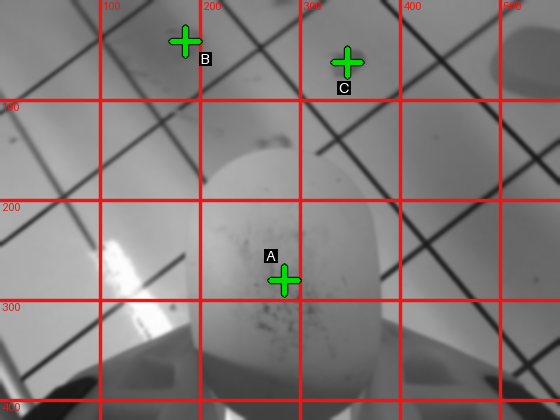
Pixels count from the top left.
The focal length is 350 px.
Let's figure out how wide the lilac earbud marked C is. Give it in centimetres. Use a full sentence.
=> Edge to edge, the lilac earbud marked C spans 2.0 cm.
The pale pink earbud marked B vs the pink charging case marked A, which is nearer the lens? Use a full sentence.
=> Weighing the pale pink earbud marked B against the pink charging case marked A for camera distance, the nearer is the pink charging case.
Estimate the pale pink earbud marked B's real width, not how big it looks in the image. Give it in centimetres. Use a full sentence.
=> The pale pink earbud marked B measures 2.7 cm across.
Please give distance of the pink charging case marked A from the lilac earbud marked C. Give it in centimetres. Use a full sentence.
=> The pink charging case marked A and the lilac earbud marked C sit about 23.8 cm from each other.
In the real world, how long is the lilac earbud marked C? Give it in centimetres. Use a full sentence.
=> The estimated length of the lilac earbud marked C is 2.9 cm.
